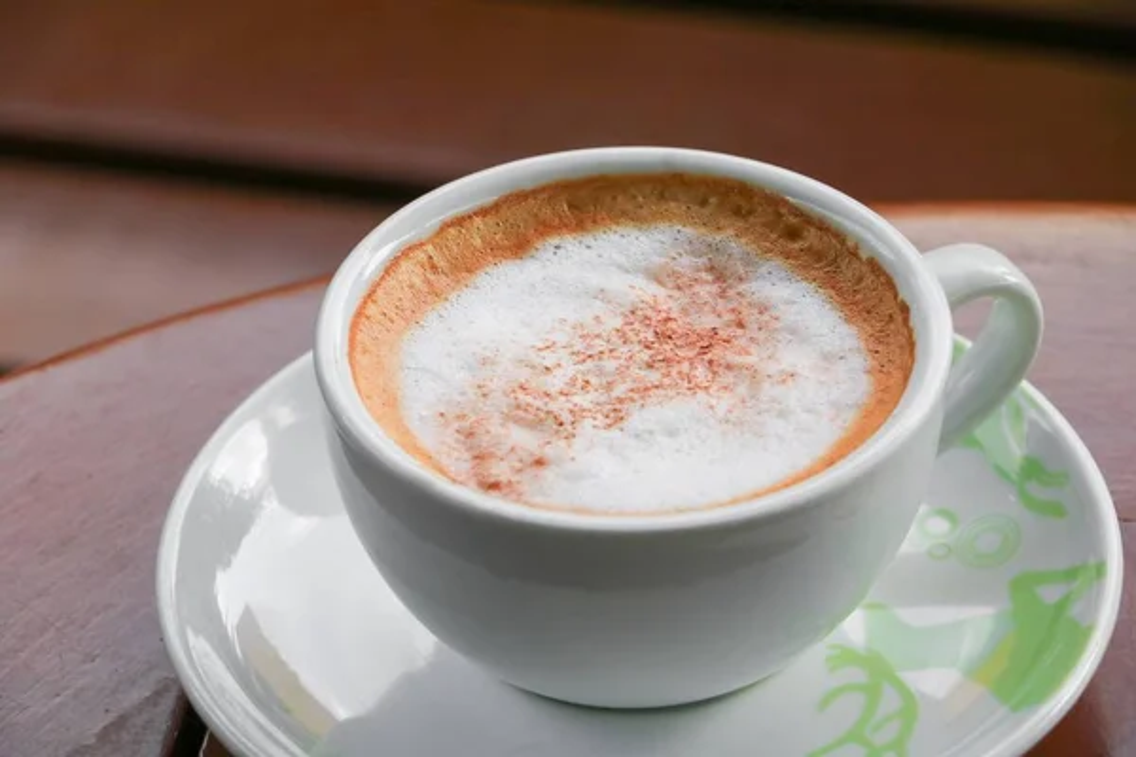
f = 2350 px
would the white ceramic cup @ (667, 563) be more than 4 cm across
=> Yep.
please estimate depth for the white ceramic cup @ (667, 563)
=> Approx. 33.0 cm.
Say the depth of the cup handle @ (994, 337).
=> Approx. 38.0 cm.
